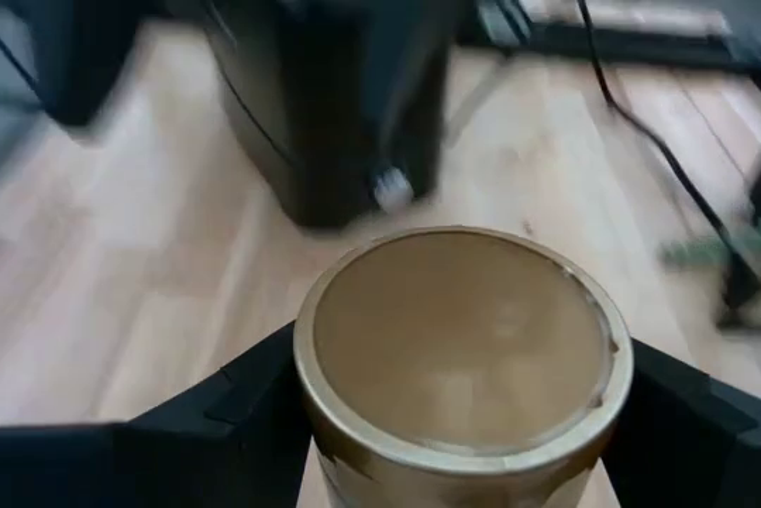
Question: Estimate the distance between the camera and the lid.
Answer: I'd say 8.9 centimeters.

